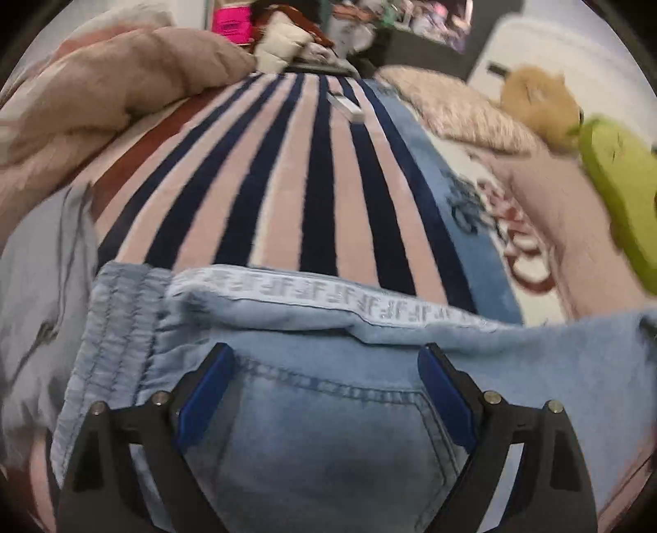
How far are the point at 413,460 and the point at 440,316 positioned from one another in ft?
0.31

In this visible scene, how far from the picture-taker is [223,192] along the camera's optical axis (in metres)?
0.24

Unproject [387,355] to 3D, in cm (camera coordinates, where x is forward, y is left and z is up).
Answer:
(14.8, -3.7, -4.9)

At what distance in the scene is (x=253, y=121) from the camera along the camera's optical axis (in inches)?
14.34

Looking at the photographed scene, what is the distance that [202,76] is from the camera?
1.297 feet

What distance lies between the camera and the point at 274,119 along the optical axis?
0.37 metres

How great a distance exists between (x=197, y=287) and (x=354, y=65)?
186.2cm

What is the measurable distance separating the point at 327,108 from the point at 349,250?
399 millimetres

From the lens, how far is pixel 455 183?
0.32 m

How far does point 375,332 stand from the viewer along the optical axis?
0.15 metres

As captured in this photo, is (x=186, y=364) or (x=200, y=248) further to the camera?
(x=200, y=248)

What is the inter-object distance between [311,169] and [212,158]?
0.14 meters

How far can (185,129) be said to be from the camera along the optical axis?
1.093ft

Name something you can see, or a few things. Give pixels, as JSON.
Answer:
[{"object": "pink bundled quilt", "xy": [102, 94]}]

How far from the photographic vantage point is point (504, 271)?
0.23 metres

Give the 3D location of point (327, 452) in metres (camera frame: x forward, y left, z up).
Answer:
(0.110, 0.000, -0.094)

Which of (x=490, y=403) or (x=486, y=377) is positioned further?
(x=486, y=377)

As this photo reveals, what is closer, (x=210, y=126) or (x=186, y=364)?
(x=186, y=364)
